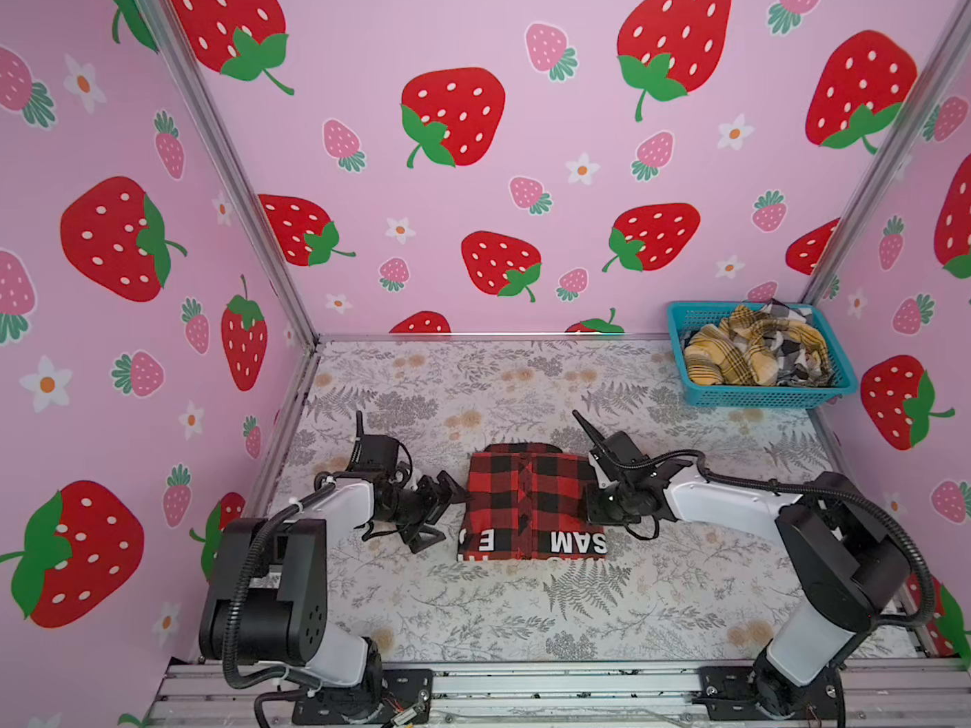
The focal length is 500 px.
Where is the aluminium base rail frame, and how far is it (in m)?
(464, 696), 0.765 m
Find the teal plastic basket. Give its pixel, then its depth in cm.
(730, 355), 105.8 cm
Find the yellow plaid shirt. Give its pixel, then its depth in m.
(737, 351), 1.059 m
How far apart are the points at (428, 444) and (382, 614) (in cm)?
33.9
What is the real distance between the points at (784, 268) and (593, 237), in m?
0.44
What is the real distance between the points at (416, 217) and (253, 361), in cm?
44.8
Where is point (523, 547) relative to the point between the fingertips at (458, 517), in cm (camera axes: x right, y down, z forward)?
11.7, 3.9, -4.9
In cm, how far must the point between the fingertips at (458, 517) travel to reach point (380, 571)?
16.1
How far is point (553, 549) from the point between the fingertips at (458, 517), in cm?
17.9
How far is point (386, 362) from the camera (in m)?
1.19
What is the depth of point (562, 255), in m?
1.10
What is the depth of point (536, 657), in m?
0.79
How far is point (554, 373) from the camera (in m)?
1.17
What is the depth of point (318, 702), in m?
0.68
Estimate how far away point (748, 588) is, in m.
0.86
